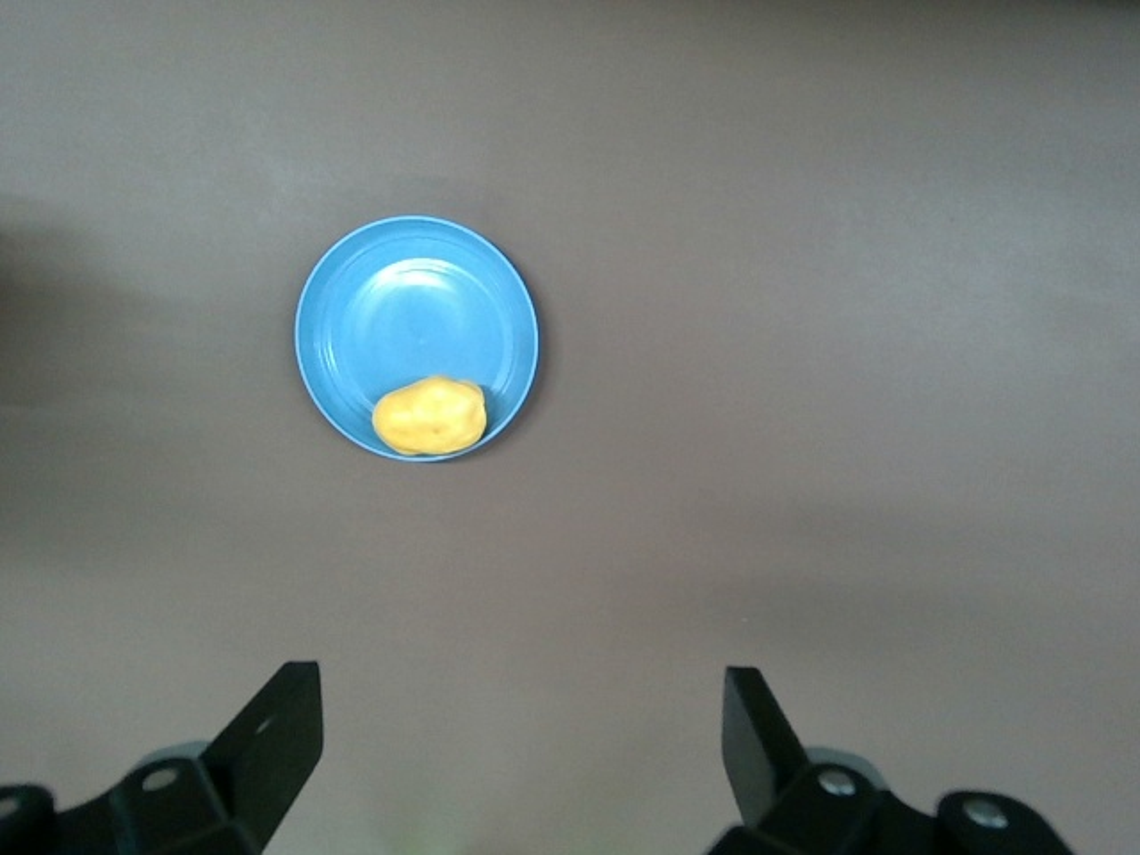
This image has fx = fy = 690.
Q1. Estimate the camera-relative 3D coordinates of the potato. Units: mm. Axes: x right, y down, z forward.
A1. [-115, -11, 543]

